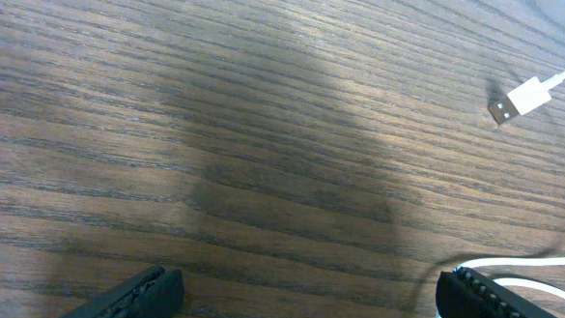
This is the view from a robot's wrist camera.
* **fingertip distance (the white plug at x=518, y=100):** 15.1 centimeters.
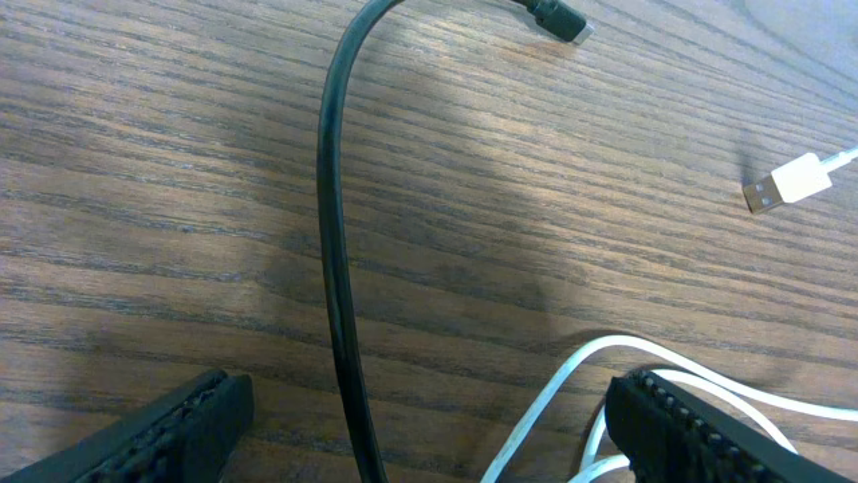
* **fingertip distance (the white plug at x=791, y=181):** 17.5 centimeters.
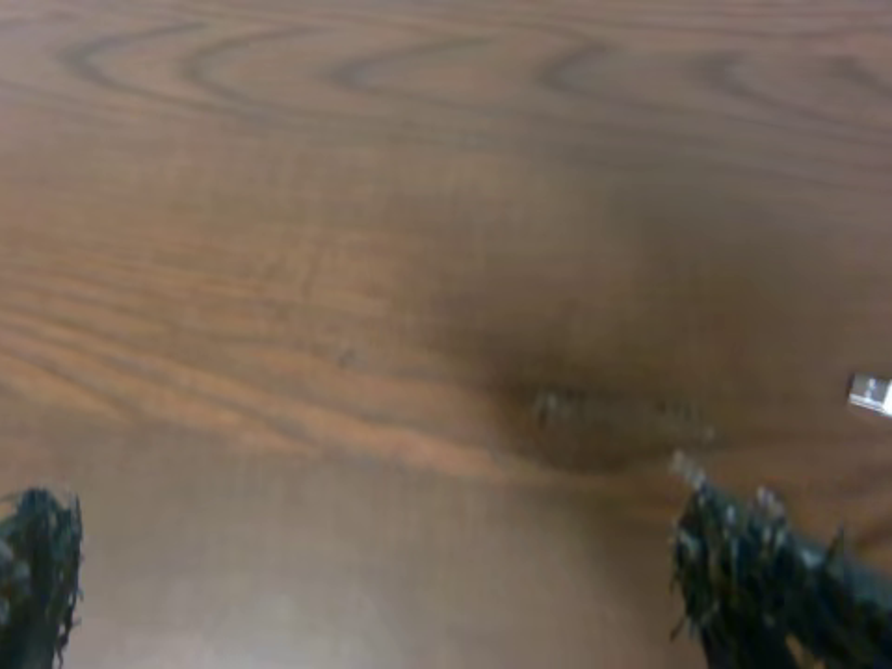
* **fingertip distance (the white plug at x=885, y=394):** 30.1 centimeters.
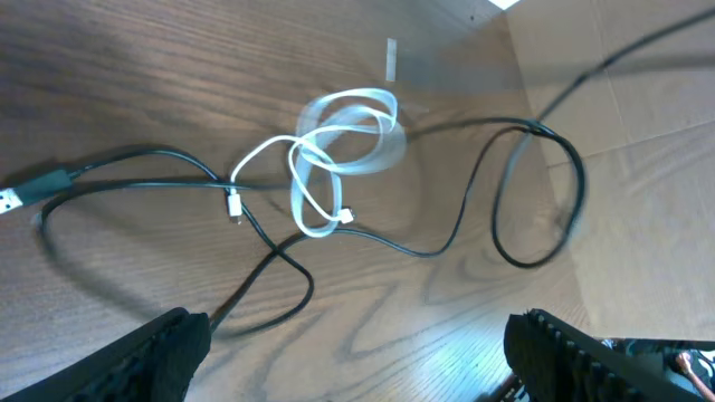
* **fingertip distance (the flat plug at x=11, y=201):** 23.7 centimeters.
